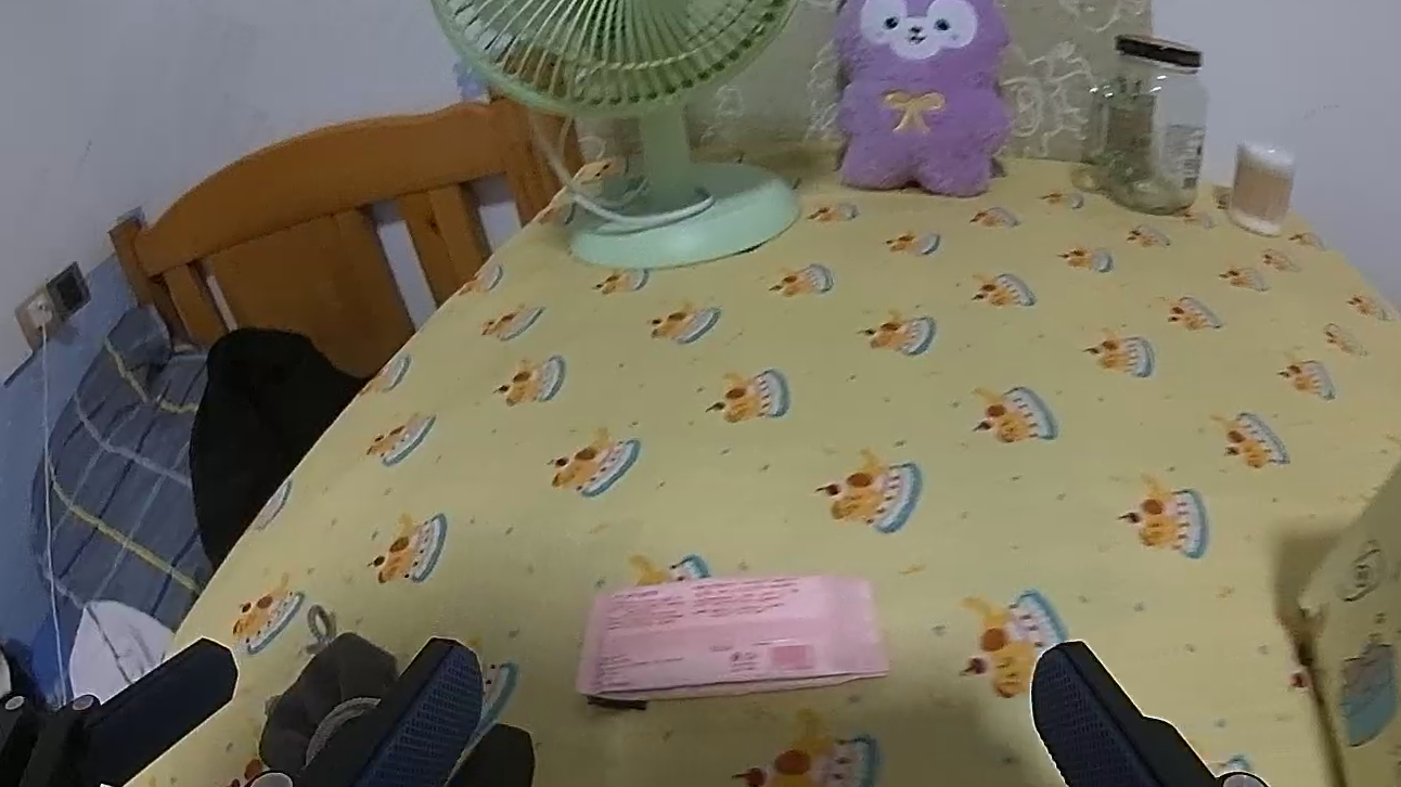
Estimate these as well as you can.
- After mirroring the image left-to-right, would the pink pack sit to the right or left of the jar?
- right
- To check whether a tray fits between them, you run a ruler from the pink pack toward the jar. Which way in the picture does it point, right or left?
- right
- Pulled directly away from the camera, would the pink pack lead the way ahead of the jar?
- no
